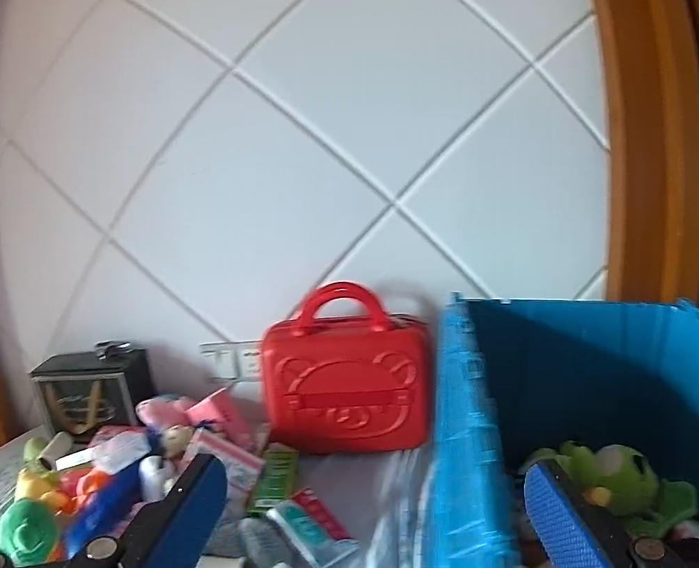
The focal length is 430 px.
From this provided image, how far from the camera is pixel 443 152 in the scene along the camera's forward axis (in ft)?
2.558

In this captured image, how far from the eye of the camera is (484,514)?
0.594 ft

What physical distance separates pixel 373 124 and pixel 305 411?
1.753ft

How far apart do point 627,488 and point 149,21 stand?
118.9cm

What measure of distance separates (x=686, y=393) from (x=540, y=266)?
0.406 metres

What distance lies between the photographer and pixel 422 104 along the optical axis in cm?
76.2

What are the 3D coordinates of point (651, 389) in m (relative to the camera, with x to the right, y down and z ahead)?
(0.502, 0.159, 0.566)

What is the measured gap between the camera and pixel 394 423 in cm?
70.0

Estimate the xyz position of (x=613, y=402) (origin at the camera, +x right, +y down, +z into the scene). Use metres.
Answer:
(0.430, 0.181, 0.582)

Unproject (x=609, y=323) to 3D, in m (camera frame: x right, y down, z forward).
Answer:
(0.402, 0.050, 0.575)

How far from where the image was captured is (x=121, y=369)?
753 millimetres

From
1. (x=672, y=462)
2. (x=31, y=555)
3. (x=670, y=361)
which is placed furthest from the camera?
(x=670, y=361)

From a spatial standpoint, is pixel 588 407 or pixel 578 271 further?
pixel 578 271

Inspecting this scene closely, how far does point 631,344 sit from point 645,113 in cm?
45.8

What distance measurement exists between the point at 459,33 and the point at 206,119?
20.45 inches

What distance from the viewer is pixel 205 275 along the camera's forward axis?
2.721ft

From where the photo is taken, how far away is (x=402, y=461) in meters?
0.691

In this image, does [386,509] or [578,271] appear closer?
[386,509]

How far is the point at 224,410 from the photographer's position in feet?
2.254

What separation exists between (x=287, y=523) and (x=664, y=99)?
100.3 cm

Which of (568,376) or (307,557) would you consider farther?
(568,376)

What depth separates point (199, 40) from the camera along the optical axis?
2.404 ft

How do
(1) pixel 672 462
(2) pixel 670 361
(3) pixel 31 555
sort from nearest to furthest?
(3) pixel 31 555
(1) pixel 672 462
(2) pixel 670 361
